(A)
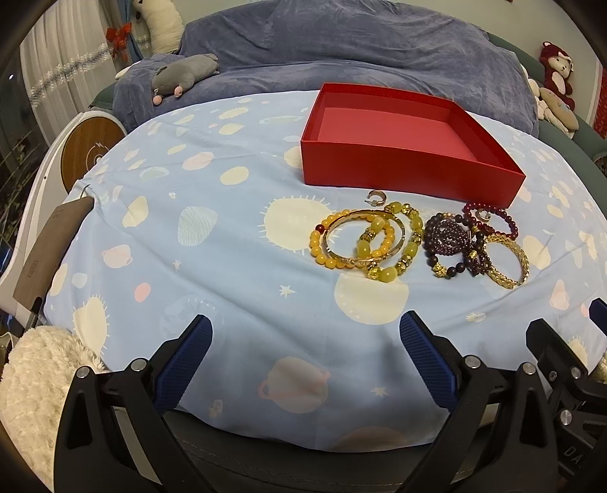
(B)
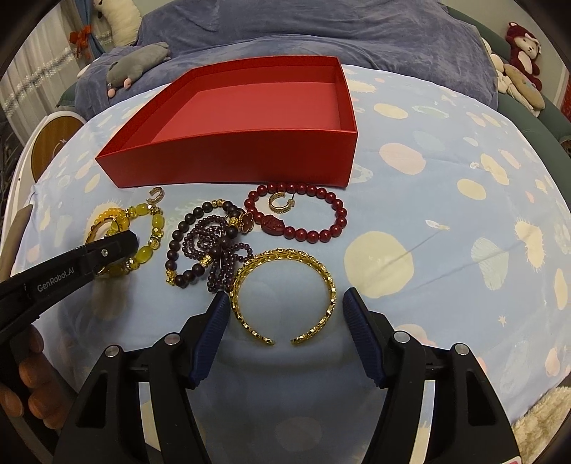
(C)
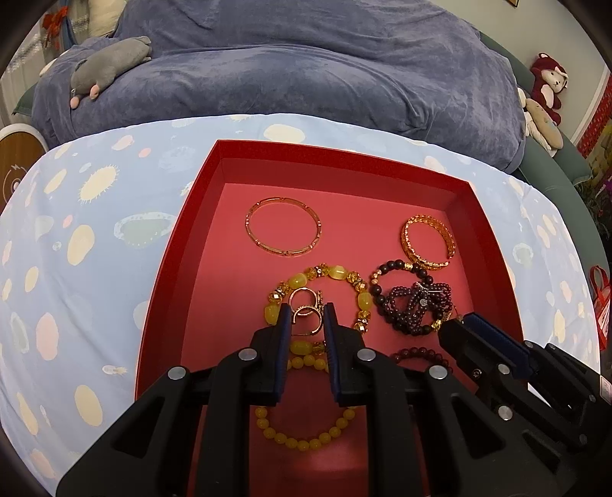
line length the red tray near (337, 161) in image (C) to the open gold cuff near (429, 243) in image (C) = 11 centimeters
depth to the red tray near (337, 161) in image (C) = 19 centimeters
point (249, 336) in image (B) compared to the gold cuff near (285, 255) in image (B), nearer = point (249, 336) in image (B)
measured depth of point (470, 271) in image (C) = 18 centimeters
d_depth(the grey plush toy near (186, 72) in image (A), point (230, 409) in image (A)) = 68 centimeters
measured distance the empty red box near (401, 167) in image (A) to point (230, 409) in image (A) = 23 centimeters
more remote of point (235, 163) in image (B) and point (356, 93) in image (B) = point (356, 93) in image (B)
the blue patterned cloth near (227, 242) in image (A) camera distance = 19 centimeters
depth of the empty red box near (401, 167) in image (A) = 19 centimeters
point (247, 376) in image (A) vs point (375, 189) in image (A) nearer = point (247, 376) in image (A)
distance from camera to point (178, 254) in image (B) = 14 centimeters
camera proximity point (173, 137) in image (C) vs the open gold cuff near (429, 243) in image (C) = the open gold cuff near (429, 243) in image (C)
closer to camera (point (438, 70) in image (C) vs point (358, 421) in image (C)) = point (358, 421) in image (C)
